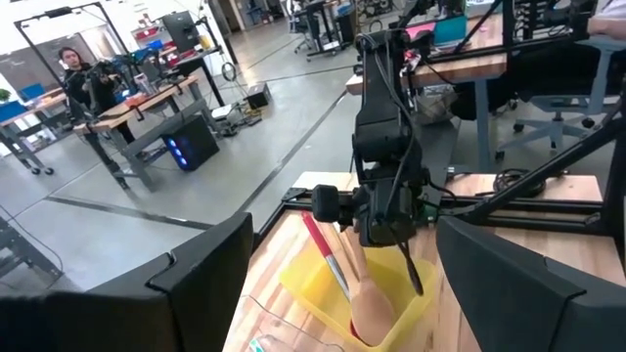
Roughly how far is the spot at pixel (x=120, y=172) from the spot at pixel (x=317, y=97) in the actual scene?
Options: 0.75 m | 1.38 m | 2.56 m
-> 2.56 m
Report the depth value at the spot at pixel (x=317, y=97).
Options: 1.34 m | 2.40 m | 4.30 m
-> 4.30 m
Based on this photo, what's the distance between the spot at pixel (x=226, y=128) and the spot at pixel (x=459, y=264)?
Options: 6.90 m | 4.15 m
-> 4.15 m
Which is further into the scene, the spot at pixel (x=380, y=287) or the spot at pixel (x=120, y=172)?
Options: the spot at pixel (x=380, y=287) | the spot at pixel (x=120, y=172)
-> the spot at pixel (x=120, y=172)
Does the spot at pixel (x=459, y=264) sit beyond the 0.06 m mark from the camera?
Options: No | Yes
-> Yes
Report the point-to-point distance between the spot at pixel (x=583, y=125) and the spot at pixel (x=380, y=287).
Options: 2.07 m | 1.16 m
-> 2.07 m
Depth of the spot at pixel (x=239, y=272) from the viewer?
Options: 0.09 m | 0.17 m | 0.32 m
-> 0.09 m
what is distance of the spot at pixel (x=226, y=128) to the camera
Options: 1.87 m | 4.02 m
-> 4.02 m
